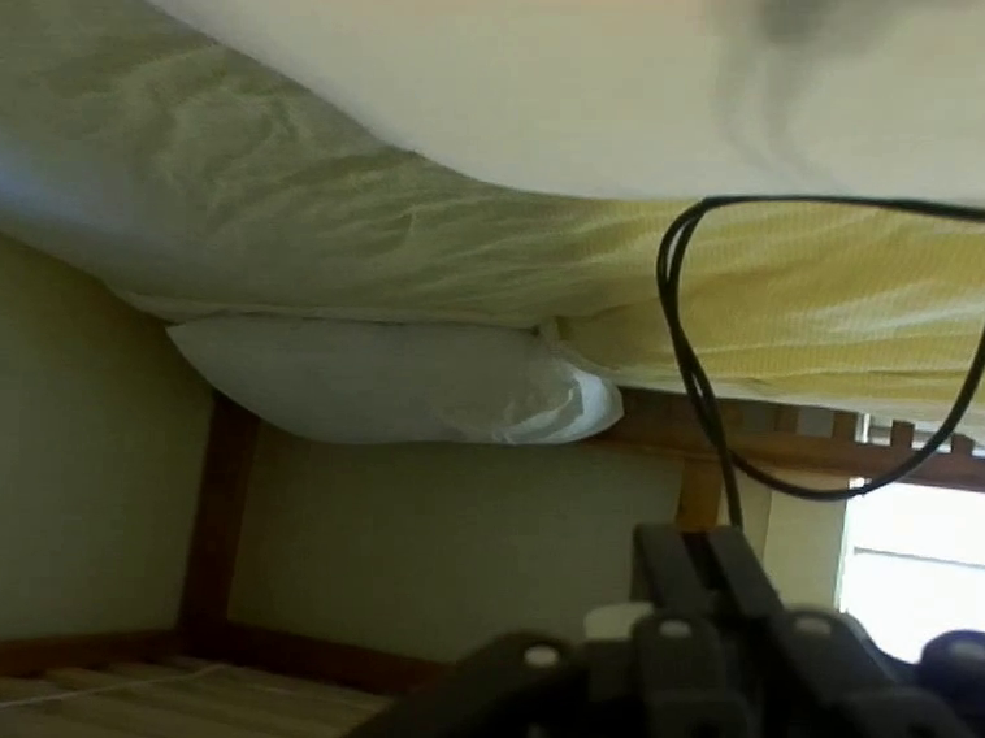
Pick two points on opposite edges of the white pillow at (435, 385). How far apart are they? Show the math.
Physical size ≈ 64.3 cm
Edge pixels: (203, 374), (617, 394)
Size in pixels = √((617 − 203)² + (394 − 374)²) = 414 px
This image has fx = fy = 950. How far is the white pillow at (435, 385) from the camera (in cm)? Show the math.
Depth = focal length × physical size ÷ size in pixels = 950 × 64.3 ÷ 414 = 147.5 cm
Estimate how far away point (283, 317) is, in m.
1.41
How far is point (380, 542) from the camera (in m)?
1.75
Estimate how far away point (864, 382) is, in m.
1.10
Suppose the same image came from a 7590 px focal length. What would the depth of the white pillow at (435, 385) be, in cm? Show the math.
Depth = focal length × physical size ÷ size in pixels = 7590 × 64.3 ÷ 414 = 1178.8 cm
